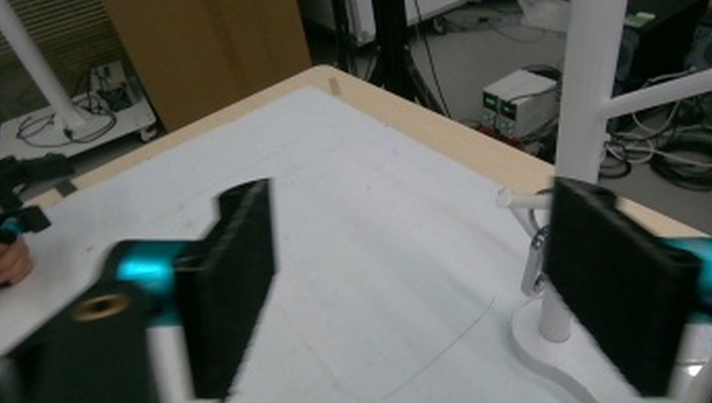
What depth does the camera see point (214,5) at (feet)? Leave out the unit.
5.9
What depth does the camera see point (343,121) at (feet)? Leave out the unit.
2.0
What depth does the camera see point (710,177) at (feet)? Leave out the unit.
4.1
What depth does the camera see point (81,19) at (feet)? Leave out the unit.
7.1
